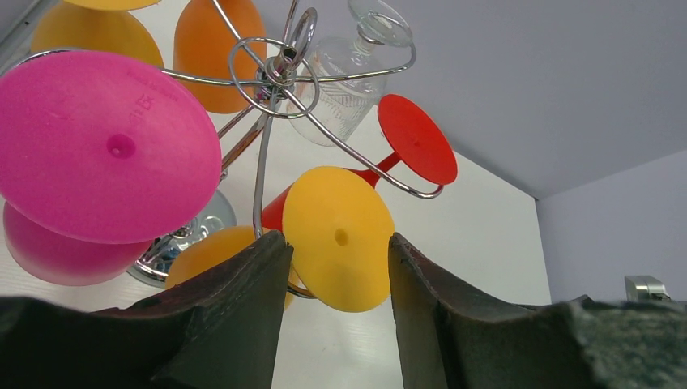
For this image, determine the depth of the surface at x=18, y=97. Its depth is about 111 millimetres.
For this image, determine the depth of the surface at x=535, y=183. Its depth is about 1001 millimetres.
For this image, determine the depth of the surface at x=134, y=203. Its depth is about 125 millimetres.
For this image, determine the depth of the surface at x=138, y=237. Its depth is about 124 millimetres.
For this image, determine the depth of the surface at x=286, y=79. Its depth is about 200 millimetres.
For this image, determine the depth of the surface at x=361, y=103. Its depth is about 295 millimetres.
